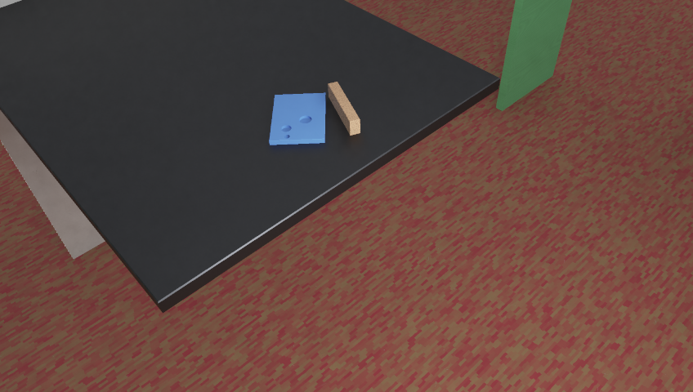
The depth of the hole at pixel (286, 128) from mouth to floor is 0.006 m.
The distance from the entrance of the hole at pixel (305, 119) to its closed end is 0.006 m.
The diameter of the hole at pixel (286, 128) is 0.020 m.
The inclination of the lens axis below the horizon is 46 degrees.
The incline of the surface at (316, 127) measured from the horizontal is 0 degrees.
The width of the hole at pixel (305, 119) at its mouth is 0.024 m.
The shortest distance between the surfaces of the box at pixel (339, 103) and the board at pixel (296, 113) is 0.006 m.
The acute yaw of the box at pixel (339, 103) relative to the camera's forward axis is 17 degrees.
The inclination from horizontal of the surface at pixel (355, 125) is 89 degrees.
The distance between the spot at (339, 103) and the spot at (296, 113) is 0.090 m.
